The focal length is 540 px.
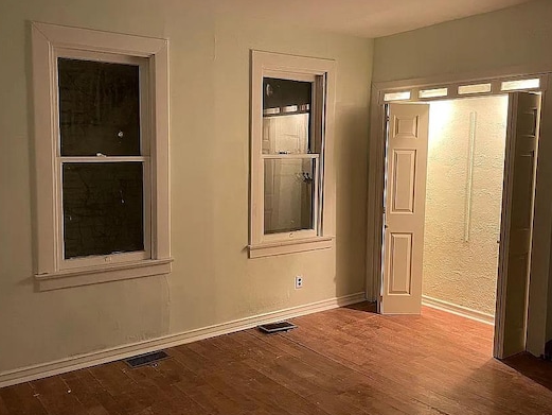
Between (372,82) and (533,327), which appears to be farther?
(372,82)

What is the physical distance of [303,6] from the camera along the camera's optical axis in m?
4.03

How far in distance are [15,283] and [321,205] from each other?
2721mm

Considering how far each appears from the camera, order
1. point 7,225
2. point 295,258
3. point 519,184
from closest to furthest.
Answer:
point 7,225
point 519,184
point 295,258

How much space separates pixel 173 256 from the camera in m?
4.14

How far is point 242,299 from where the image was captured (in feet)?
15.1

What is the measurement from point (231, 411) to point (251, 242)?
1645 millimetres

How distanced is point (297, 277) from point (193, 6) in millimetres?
2494

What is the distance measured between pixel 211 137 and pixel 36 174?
53.5 inches

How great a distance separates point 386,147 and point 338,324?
165 centimetres

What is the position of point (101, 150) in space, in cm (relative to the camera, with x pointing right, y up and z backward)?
(-127, 41, -384)

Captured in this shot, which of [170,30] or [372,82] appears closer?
[170,30]

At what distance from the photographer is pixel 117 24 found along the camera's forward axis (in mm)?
3699

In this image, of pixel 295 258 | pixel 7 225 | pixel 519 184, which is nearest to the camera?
pixel 7 225

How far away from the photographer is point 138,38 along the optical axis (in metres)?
3.78

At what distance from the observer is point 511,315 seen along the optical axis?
410 cm

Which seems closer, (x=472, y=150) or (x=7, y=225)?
(x=7, y=225)

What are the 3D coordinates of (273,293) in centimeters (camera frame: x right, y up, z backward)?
(-2, -77, -481)

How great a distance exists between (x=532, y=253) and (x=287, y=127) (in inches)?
88.2

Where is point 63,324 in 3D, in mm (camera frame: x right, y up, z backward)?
(-1477, -808, -3683)

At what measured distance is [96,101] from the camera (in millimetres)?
3796

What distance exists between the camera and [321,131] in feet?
16.4

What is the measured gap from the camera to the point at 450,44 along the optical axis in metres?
4.57
